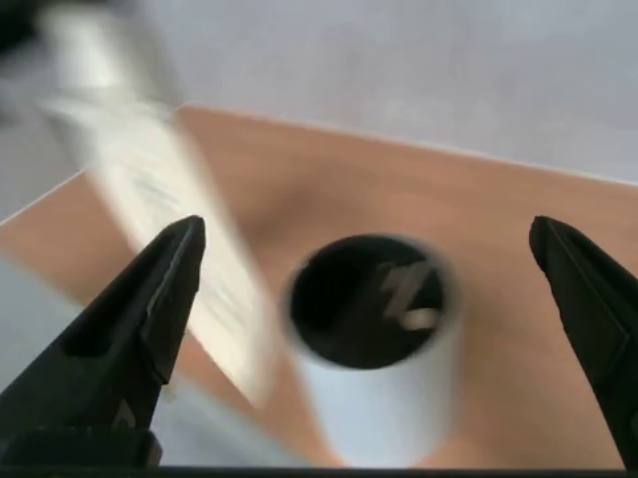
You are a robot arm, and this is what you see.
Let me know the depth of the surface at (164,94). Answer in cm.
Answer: Roughly 115.1 centimeters.
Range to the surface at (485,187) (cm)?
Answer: Around 68.9 centimeters.
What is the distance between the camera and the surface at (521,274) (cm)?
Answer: The depth is 55.0 centimeters.
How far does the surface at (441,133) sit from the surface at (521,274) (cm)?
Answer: approx 29.3 centimeters
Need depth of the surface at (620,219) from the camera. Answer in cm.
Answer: About 57.0 centimeters from the camera.
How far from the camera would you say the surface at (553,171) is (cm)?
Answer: Looks like 64.9 centimeters.
